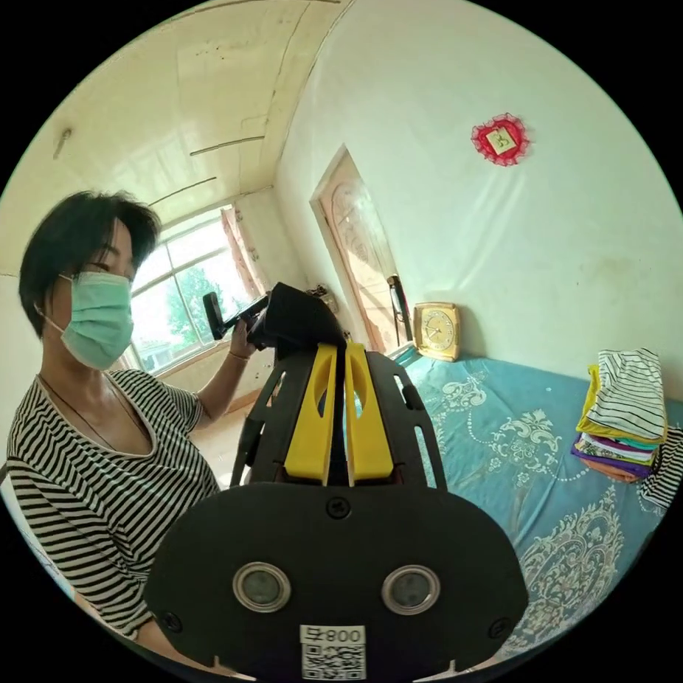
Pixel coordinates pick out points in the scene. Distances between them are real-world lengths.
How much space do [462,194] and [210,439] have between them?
3458mm

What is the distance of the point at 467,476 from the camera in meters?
0.448

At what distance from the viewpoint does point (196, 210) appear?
2456 mm

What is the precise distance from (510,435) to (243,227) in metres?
3.642

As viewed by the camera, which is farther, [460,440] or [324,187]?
[324,187]

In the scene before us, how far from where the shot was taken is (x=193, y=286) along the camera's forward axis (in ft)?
9.092

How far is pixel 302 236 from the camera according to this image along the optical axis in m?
2.584

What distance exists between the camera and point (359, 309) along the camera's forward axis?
89.44 inches

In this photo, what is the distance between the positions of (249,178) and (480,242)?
3179 mm

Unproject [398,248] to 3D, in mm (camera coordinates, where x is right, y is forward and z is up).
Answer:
(372, 1238, 603)

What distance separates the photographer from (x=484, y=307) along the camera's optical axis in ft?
2.833

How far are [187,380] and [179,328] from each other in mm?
854

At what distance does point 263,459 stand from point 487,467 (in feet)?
2.199

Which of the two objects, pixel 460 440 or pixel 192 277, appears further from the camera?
pixel 192 277

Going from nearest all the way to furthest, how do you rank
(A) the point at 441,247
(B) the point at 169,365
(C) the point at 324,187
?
(A) the point at 441,247 < (C) the point at 324,187 < (B) the point at 169,365

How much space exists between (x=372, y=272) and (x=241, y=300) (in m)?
2.268

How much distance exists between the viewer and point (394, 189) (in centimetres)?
101.4

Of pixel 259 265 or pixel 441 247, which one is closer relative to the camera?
pixel 441 247

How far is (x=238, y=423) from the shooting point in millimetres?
2523

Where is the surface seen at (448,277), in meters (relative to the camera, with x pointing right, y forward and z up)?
(0.573, 0.995, 0.342)

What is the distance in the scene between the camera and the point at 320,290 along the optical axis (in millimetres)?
2492

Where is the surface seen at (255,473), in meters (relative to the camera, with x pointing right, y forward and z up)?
(-0.027, 0.054, -0.042)

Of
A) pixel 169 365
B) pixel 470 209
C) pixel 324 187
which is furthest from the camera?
pixel 169 365
